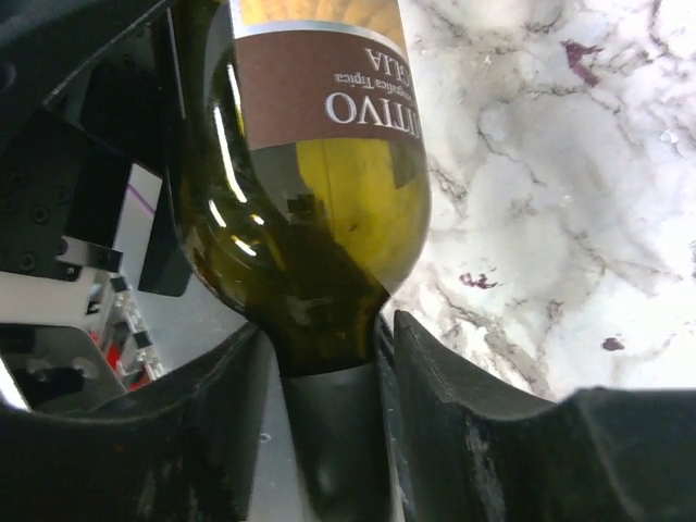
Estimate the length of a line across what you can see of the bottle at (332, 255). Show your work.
True size ≈ 6.1 cm
Edge pixels: (194, 268), (420, 248)
Size in the image = √((420 - 194)² + (268 - 248)²) = 227 px
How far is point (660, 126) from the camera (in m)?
0.193
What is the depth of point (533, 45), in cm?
22.3
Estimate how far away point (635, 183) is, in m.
0.204
